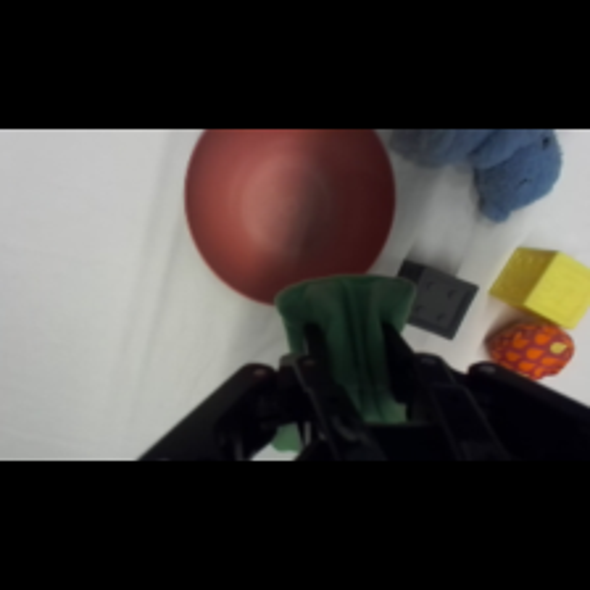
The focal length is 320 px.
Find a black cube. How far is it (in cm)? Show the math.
Pixel: (435, 301)
Edge pixels: (419, 328), (441, 271)
Size in the image = sqrt((441 - 419)^2 + (328 - 271)^2) = 61 px
Physical size ≈ 5.6 cm
Distance = focal length * physical size / size in the image = 320 * 5.6 / 61 = 29.4 cm
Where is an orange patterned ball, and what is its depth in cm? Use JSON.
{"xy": [528, 346], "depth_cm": 30.6}
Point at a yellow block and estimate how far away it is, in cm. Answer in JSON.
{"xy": [543, 283], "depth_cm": 28.9}
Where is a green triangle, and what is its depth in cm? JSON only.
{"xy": [348, 330], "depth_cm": 14.4}
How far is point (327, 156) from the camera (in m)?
0.306
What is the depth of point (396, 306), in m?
0.151
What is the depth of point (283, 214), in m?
0.321
